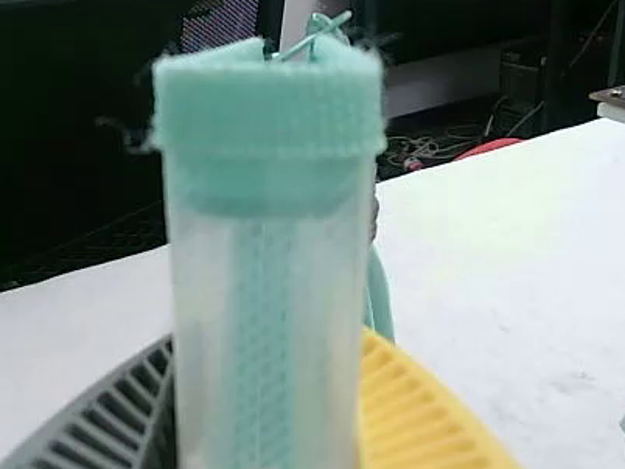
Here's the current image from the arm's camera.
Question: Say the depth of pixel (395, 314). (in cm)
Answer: 44.9 centimeters

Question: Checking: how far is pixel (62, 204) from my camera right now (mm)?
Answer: 692 millimeters

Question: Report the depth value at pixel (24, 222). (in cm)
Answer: 68.4 centimeters

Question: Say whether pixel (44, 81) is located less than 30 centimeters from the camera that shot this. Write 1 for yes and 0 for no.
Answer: 0

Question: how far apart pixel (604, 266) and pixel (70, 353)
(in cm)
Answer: 35.1 centimeters

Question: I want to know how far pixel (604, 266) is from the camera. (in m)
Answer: 0.485 meters

